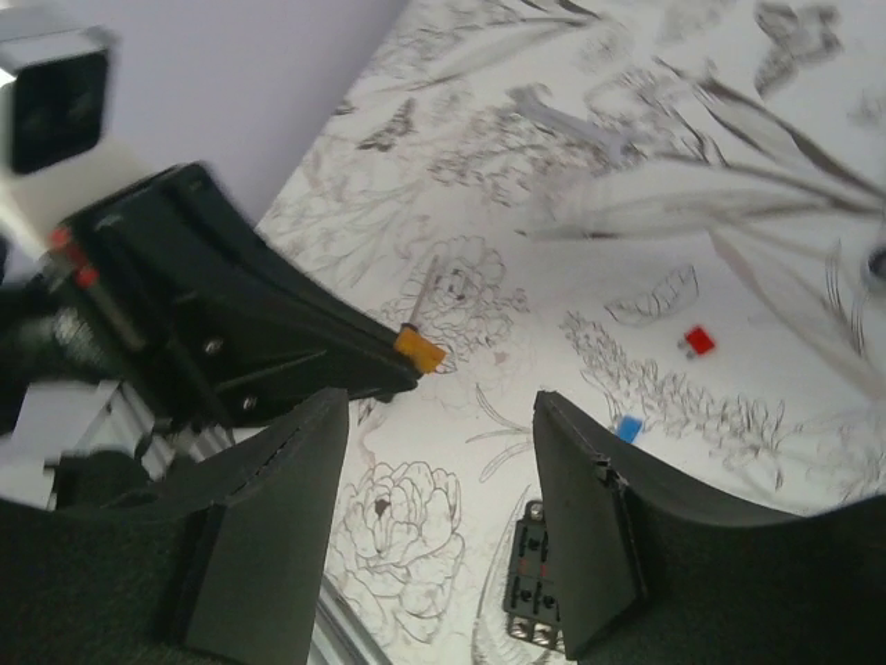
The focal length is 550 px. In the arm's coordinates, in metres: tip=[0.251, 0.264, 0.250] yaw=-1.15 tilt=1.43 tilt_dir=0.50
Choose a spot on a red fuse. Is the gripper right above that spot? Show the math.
Red fuse: at (697, 342)
Spot straight below the gripper: (643, 539)
Error right in the picture ≈ 0.057 m
Error up in the picture ≈ 0.117 m
Picture right, in the arm's axes = (cos(yaw), sin(yaw)) = (cos(-1.15), sin(-1.15)) = (0.408, -0.913)
Picture up, in the arm's axes = (-sin(yaw), cos(yaw)) = (0.913, 0.408)
Move = error right * picture right + error up * picture up = 0.057 * (0.408, -0.913) + 0.117 * (0.913, 0.408) = (0.130, -0.004) m
Goal = tip + move = (0.251, 0.264) + (0.130, -0.004) = (0.381, 0.260) m
Distance to move = sqrt(0.130^2 + (-0.004)^2) = 0.130 m
Lined up (within 0.02 m)? 0.130 >= 0.02, so no
